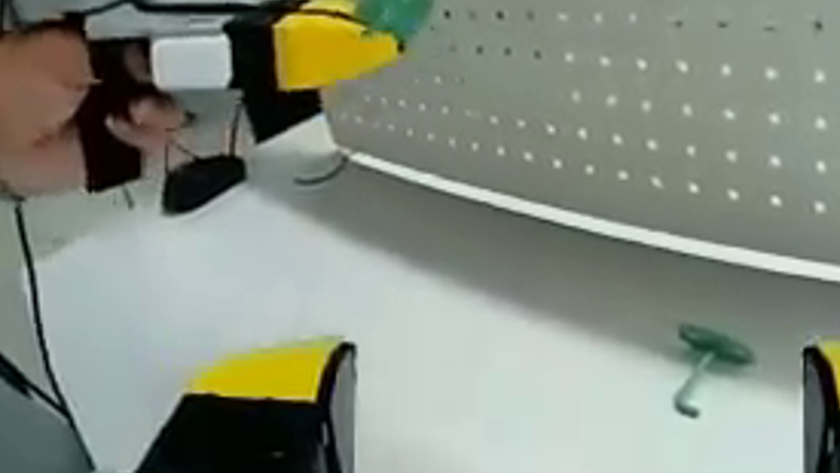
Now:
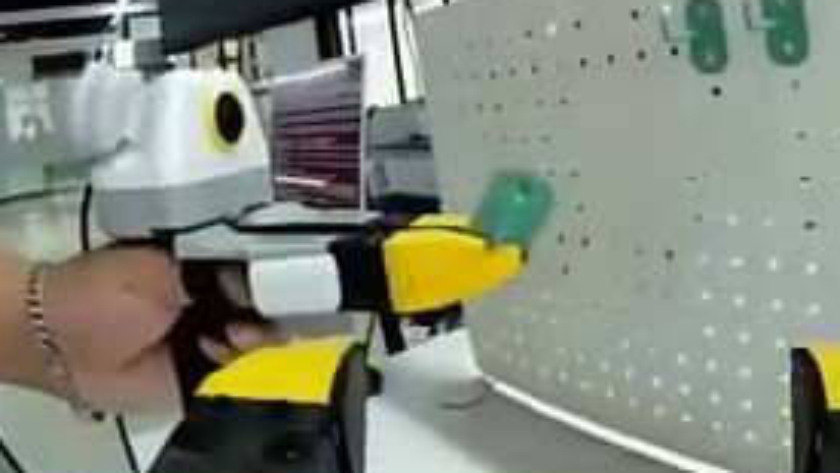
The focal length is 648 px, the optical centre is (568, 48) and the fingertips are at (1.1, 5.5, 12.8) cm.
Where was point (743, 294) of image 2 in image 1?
[608, 54]
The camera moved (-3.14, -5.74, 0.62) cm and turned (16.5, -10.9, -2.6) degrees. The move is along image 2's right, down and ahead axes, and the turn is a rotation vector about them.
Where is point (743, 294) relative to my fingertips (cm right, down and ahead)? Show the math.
In image 1: (608, 54)
Lens distortion: too large to triangulate
Depth by eye ≈ 35.9 cm
Right of the camera ≈ 10.5 cm
Down from the camera ≈ 14.8 cm
From the fingertips = (right, down, depth) − fingertips = (10.5, 14.8, 35.9) − (1.1, 5.5, 12.8) = (9.4, 9.3, 23.1) cm
Between the fingers? no
